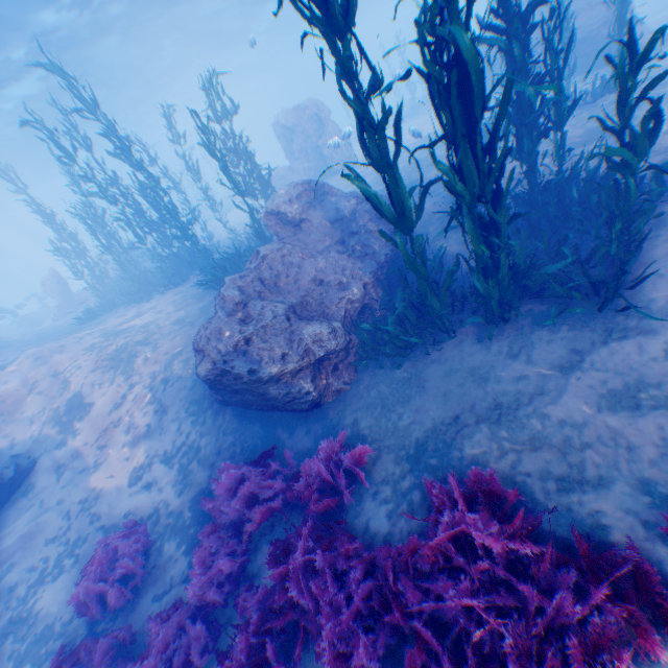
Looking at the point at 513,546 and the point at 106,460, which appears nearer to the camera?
the point at 513,546

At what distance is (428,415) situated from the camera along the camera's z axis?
5227 mm

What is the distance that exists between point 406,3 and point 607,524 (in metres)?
77.3

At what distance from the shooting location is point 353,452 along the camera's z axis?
16.3 ft

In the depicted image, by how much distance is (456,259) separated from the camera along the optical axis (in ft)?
18.4

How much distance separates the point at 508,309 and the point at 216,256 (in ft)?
46.6

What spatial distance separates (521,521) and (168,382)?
8.16 metres

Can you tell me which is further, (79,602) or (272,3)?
(272,3)

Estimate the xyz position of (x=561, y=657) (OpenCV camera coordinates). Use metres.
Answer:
(1.68, 2.40, 2.48)

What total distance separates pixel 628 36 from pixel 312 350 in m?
5.86

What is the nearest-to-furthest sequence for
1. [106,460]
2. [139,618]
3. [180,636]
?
[180,636]
[139,618]
[106,460]

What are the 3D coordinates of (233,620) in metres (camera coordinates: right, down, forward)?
(-1.44, 4.10, 4.78)

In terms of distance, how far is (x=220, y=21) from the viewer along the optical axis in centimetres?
2702

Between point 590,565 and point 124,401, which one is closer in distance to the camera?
point 590,565

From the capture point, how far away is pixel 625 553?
290 centimetres

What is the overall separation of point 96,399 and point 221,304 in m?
5.24

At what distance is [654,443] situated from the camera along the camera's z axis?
349cm

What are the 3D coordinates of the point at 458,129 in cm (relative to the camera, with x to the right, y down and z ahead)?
(152, -248, 406)

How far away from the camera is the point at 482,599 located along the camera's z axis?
288cm

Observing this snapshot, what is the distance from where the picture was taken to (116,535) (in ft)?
20.5

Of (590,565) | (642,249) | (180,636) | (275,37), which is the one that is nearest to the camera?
(590,565)

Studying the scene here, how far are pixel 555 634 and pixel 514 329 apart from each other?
4097 mm

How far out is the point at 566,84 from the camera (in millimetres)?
9289
